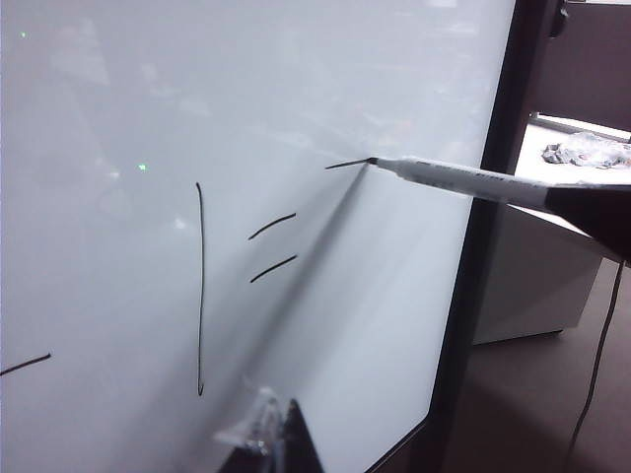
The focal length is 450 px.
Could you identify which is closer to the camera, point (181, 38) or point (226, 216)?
point (181, 38)

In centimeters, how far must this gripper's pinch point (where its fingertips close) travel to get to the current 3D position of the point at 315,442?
31.1

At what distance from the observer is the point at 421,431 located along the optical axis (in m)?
0.572

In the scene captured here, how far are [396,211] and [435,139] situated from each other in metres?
0.059

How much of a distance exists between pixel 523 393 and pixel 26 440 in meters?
1.543

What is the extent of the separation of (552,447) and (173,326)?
4.596ft

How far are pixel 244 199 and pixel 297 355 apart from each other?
0.435 ft

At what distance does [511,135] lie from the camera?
0.373 metres

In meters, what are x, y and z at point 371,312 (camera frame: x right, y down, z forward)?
(0.038, 0.060, 0.359)

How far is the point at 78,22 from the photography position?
15.0cm

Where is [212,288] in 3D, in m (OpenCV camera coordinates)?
(-0.058, 0.026, 0.234)

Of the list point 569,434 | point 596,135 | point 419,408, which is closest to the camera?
point 419,408

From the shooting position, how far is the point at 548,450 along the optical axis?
1.278 meters

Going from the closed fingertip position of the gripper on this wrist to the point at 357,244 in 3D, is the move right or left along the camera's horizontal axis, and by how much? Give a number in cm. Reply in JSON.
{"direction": "right", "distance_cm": 3.2}

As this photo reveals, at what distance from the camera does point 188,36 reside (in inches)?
6.97

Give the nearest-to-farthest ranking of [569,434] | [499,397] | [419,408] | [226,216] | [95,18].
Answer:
1. [95,18]
2. [226,216]
3. [419,408]
4. [569,434]
5. [499,397]

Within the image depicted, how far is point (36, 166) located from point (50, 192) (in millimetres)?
11

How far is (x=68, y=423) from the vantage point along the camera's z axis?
20.5cm

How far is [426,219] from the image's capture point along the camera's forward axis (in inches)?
14.28

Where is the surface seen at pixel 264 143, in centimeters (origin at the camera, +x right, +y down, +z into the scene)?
(-2.9, -4.7, 22.2)

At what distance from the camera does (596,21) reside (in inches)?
46.88

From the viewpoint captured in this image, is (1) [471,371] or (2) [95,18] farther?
(1) [471,371]

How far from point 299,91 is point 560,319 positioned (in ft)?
5.662

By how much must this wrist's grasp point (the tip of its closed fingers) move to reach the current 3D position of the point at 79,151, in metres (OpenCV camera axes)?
(-0.081, -0.070, 0.070)

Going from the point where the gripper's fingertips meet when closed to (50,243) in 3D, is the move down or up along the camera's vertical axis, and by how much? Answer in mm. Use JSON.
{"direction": "up", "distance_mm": 36}

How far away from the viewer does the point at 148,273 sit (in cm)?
20.4
